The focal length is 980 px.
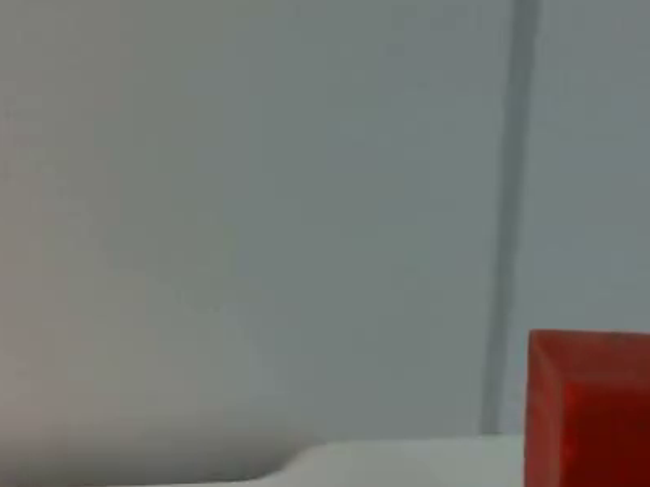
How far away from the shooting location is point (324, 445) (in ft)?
2.169

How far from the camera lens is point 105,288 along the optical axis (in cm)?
56.6

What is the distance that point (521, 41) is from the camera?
452 millimetres

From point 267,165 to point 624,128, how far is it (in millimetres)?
179

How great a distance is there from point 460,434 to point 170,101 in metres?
0.309

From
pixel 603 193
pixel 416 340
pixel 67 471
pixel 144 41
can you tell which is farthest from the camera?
pixel 67 471

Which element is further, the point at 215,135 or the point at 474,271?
the point at 474,271

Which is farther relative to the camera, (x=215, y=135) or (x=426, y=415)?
(x=426, y=415)

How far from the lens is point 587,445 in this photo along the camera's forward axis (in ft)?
0.316

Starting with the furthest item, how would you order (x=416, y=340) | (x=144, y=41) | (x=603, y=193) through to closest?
(x=416, y=340), (x=603, y=193), (x=144, y=41)

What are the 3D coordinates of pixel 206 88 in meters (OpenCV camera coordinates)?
(-0.055, -0.073, 0.473)

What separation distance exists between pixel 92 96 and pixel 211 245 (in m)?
0.106

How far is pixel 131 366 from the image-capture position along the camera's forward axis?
0.609 metres

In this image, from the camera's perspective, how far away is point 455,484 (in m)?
0.637

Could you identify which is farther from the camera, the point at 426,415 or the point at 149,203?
the point at 426,415

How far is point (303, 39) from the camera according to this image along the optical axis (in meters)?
0.454

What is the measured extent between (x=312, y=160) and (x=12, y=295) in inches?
7.72

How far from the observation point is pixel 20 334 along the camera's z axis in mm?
590

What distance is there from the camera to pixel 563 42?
45.3 centimetres

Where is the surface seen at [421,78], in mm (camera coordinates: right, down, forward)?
(45, -77, 468)

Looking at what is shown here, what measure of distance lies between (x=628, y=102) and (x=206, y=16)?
0.202 m

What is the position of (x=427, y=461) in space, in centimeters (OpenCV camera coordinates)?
(6.9, 14.7, 65.2)

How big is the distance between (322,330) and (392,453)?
0.406 ft
